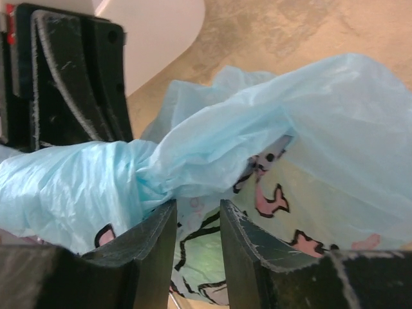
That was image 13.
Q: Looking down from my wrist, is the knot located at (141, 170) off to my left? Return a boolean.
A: True
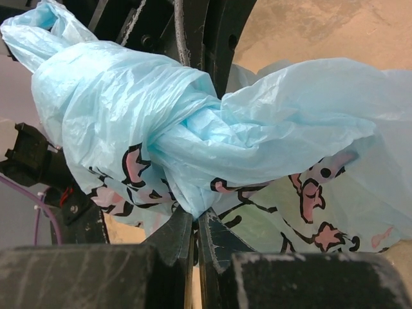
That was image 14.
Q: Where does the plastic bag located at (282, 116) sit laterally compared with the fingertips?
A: Right by 32 mm
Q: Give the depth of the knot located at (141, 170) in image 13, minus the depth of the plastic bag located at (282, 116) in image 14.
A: 29 mm
